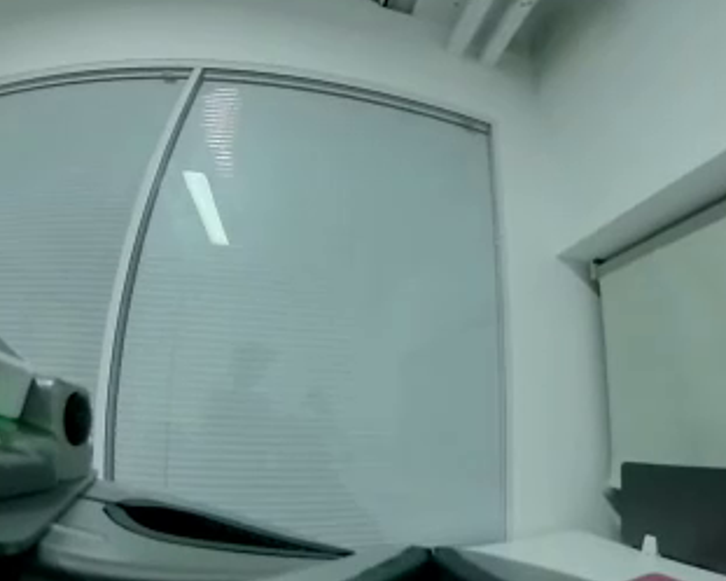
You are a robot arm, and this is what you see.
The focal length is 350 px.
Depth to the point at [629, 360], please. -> Roughly 97.3 centimetres.
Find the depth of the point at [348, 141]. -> Close to 130.6 centimetres.
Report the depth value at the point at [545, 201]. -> Depth: 135.8 centimetres.
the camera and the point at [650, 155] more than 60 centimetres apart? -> Yes
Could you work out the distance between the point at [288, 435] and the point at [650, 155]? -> roughly 136.2 centimetres
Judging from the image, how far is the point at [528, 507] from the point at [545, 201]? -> They're about 119.8 centimetres apart.
